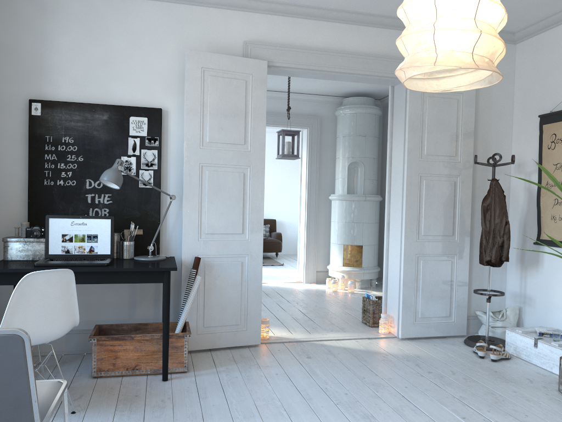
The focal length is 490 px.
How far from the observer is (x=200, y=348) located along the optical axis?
12.6 ft

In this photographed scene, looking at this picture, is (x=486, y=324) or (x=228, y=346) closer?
(x=228, y=346)

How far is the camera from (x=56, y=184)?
363cm

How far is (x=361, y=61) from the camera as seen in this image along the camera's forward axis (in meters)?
4.20

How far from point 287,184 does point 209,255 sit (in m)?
7.61

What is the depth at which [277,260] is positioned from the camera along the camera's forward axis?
10120 millimetres

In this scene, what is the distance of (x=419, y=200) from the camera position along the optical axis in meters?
4.33

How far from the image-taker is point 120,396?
116 inches

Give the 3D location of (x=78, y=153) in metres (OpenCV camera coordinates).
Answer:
(-1.52, -0.50, 3.66)

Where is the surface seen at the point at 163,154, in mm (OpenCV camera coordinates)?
(-931, -522, 3867)

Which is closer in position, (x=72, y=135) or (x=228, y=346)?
(x=72, y=135)

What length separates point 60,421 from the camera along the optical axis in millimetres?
2595

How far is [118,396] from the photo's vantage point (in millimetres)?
2947

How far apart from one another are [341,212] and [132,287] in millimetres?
3771

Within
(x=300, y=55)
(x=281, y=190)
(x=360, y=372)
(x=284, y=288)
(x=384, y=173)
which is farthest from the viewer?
(x=281, y=190)

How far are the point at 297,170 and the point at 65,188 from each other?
26.4 ft

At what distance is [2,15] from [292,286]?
15.7 ft

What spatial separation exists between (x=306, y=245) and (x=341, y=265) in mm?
641

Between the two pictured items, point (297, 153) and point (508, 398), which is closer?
point (508, 398)

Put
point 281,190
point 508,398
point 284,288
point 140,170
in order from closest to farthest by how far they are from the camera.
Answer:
point 508,398 → point 140,170 → point 284,288 → point 281,190

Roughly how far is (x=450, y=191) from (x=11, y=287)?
371 centimetres

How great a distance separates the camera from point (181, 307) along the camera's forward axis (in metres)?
3.59

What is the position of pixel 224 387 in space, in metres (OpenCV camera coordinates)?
(-0.37, 1.08, 3.13)
